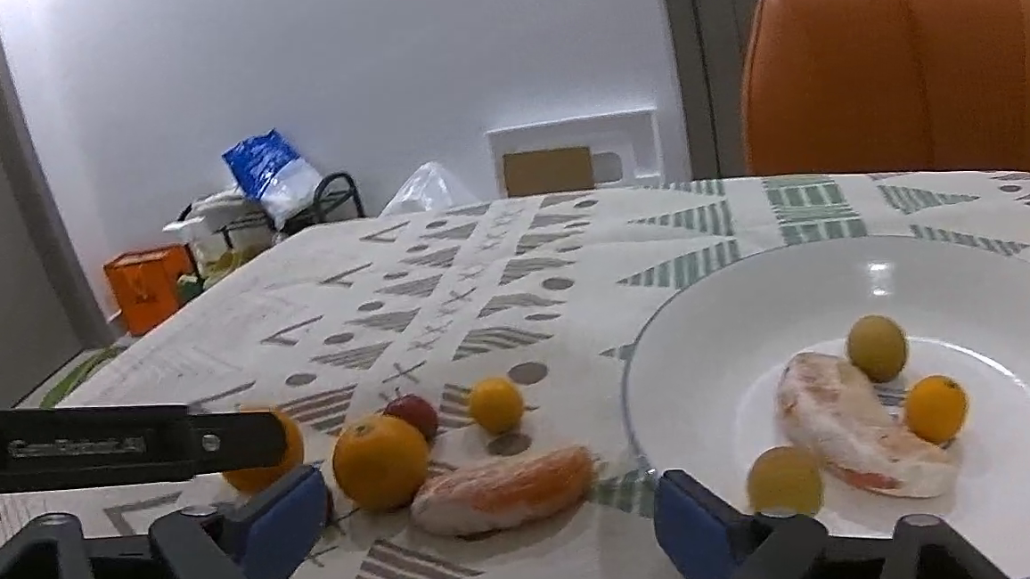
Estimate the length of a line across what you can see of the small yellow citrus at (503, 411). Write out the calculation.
Actual size ≈ 2.6 cm
Edges: (474, 386), (519, 425)
Apparent size = √((519 - 474)² + (425 - 386)²) = 60 px
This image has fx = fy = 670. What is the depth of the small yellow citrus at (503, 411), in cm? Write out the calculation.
Distance from the camera = focal length × actual size / apparent size = 670 × 2.6 / 60 = 29.0 cm
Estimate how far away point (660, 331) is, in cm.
25.8
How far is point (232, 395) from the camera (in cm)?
36.0
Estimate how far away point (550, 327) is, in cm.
34.2
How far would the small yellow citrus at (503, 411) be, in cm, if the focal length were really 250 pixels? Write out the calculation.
Distance from the camera = focal length × actual size / apparent size = 250 × 2.6 / 60 = 10.8 cm
